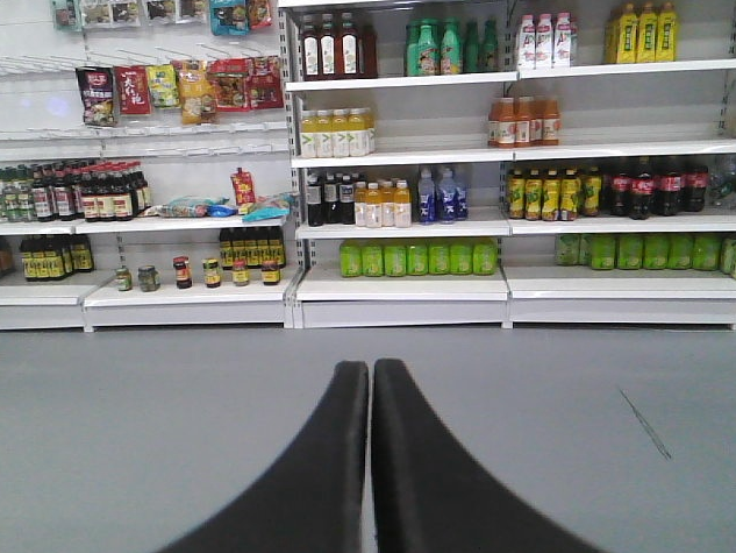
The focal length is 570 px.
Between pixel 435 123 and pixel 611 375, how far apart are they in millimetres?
1218

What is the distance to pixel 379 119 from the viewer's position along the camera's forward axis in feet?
8.04

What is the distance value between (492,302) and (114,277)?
173.9 cm

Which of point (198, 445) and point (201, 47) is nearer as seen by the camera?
point (198, 445)

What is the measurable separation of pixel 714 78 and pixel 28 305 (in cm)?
297.8

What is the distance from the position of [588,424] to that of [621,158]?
1.18 meters

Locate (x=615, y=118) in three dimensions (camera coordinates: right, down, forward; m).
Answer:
(1.017, -0.652, 2.367)

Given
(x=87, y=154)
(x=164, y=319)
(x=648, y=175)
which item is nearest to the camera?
(x=648, y=175)

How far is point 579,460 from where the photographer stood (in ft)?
5.11

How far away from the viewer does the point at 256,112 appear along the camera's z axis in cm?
251.2

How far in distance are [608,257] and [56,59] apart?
8.274ft

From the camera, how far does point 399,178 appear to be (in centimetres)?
248.1

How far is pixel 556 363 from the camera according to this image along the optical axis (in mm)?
2043

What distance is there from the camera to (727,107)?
2317 millimetres

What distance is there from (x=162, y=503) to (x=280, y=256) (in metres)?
1.32

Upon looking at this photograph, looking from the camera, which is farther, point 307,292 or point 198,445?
point 307,292

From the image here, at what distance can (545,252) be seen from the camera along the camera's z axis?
8.475 ft

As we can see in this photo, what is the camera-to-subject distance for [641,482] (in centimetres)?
146.3

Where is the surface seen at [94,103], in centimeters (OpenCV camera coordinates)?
(-119.2, -75.8, 250.5)

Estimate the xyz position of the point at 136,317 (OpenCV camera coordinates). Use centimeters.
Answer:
(-98.5, 17.3, 246.4)

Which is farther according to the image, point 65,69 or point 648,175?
point 65,69

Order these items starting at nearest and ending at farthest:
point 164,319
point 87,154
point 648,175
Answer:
point 648,175
point 164,319
point 87,154

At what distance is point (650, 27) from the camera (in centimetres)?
205.4
